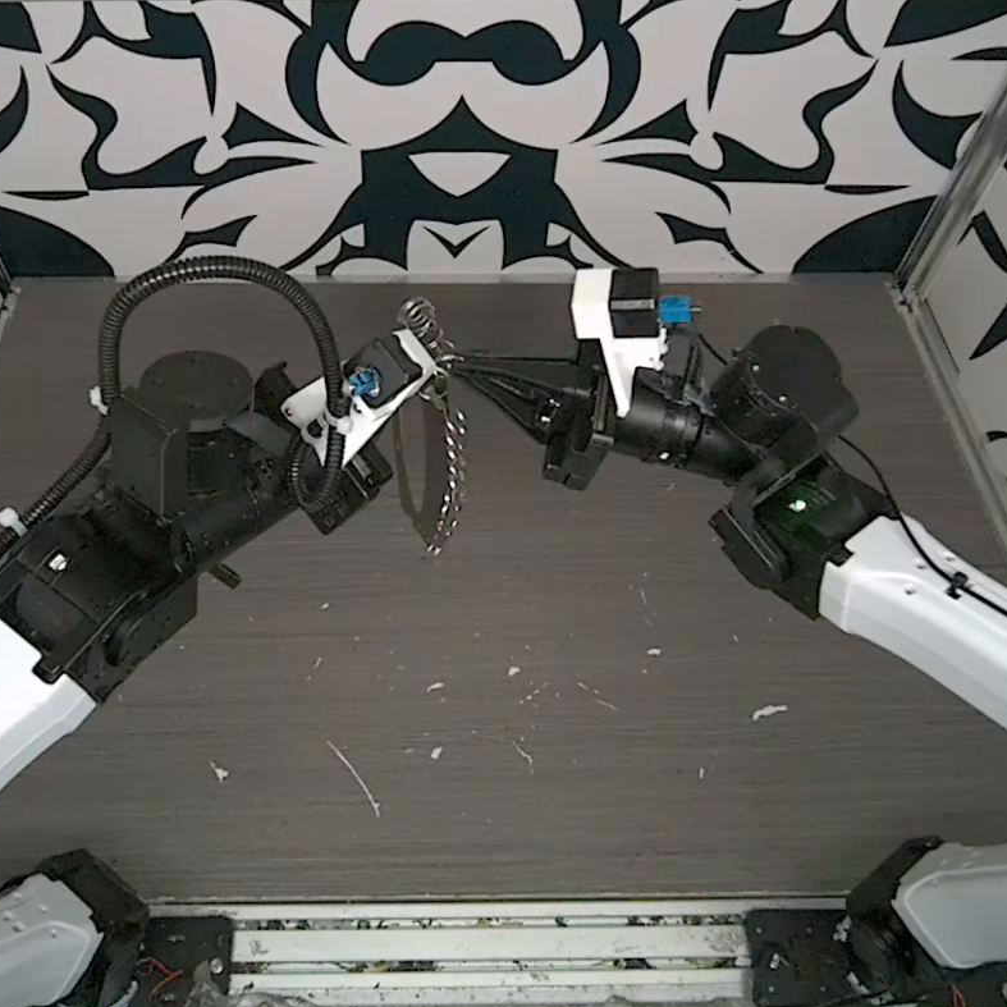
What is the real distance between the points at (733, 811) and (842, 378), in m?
0.48
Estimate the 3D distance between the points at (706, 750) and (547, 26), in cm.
72.8
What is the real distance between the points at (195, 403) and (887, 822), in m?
0.73
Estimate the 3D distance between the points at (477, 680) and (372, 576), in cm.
14.6
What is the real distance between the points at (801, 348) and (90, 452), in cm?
39.2
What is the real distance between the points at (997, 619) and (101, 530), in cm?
46.6
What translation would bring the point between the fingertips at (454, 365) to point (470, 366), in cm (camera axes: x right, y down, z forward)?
0.9, 0.1, -0.9
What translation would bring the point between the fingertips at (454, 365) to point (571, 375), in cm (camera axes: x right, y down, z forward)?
6.9, 0.7, -3.3
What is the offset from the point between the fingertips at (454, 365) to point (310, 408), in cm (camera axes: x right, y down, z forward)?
-8.8, 2.7, -4.2
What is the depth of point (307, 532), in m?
0.62
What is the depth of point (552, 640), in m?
0.93
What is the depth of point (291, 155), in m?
1.13
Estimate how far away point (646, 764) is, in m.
0.86
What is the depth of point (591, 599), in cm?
96.0
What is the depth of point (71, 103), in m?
1.07
